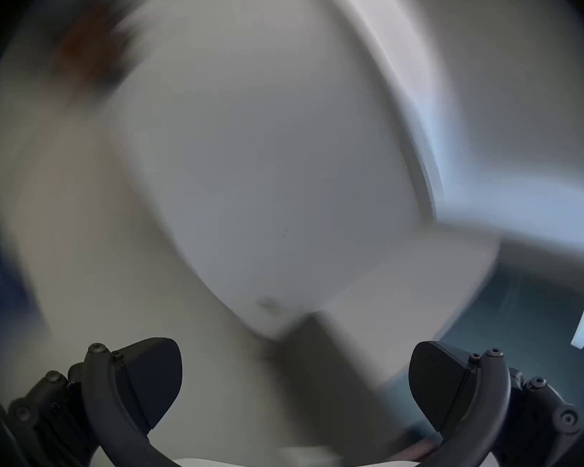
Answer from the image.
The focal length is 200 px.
- In this picture, how far from the camera is the point at (273, 161)?
- around 48.7 inches
- If you measured straight from the point at (341, 195) to the point at (388, 272) with a ruler, what would you get?
- around 26.3 inches
- I'm wondering how far the point at (262, 107) is from the point at (229, 163).
- around 16.8 inches
- Give me the depth of the point at (262, 107).
- around 44.4 inches
- closer one? the point at (341, 195) / the point at (153, 283)
- the point at (153, 283)
- If you measured straight from the point at (273, 161) to the point at (153, 283) with a ruler, what would you get?
- around 38.6 inches
- Compute the depth of the point at (388, 272) in camera coordinates.
- around 53.4 inches
